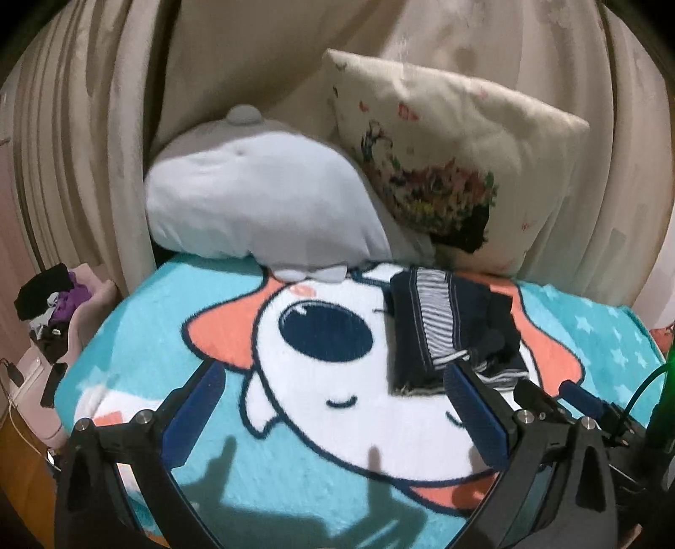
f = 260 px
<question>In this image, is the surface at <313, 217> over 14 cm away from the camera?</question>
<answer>Yes</answer>
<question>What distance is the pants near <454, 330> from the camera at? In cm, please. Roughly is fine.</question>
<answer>22 cm from the camera.</answer>
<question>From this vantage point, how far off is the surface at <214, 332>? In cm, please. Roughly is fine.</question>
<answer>The surface at <214, 332> sits about 24 cm away.</answer>
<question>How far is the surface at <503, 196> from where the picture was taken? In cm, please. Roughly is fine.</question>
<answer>27 cm, roughly.</answer>
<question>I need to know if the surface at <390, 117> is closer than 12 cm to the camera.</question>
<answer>No</answer>
